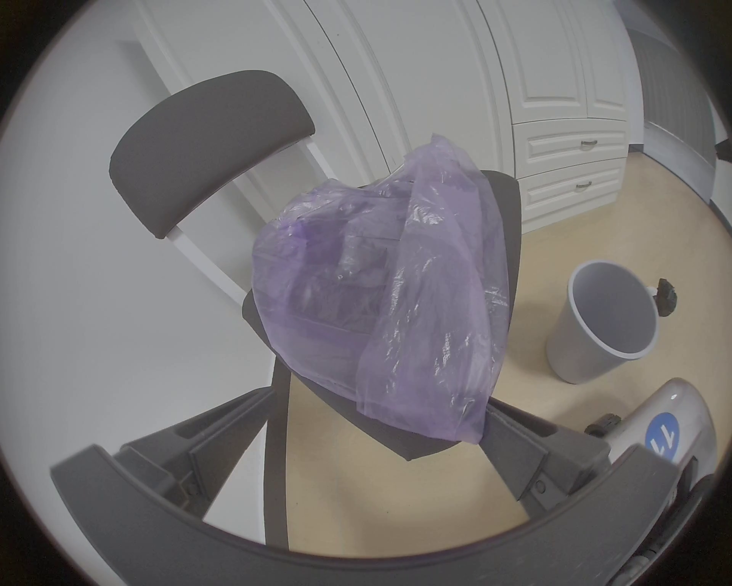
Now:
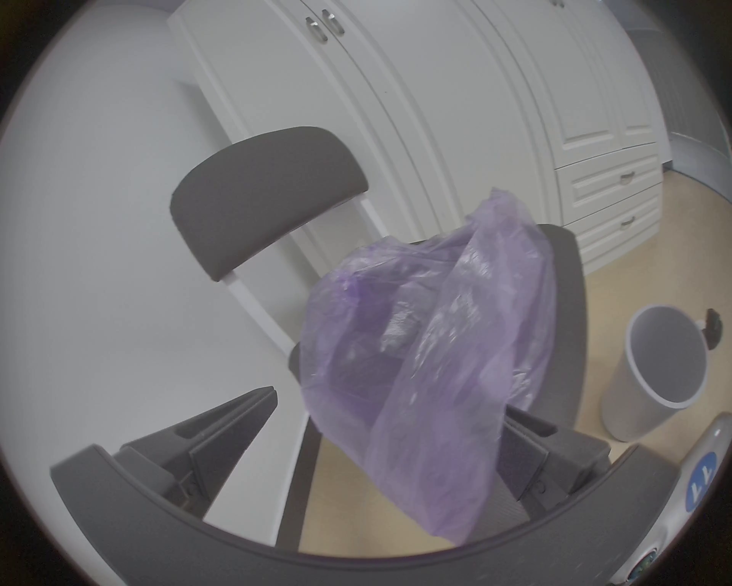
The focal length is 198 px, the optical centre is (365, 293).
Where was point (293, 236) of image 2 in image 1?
[238, 185]
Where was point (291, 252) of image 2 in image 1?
[236, 202]
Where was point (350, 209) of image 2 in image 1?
[296, 154]
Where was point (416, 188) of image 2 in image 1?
[365, 131]
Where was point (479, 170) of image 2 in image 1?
[431, 117]
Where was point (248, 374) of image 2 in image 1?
[206, 333]
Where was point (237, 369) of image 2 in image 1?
[195, 329]
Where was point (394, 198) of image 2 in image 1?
[342, 142]
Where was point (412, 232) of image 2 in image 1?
[361, 176]
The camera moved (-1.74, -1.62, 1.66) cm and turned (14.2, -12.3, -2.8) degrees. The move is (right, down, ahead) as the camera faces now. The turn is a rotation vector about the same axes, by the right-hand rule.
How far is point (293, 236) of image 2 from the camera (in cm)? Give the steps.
In image 1: (238, 185)
Lens distortion: too large to triangulate
Estimated depth: about 56.5 cm
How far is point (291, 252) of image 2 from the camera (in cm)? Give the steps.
In image 1: (236, 202)
Lens distortion: too large to triangulate
Estimated depth: about 85.8 cm
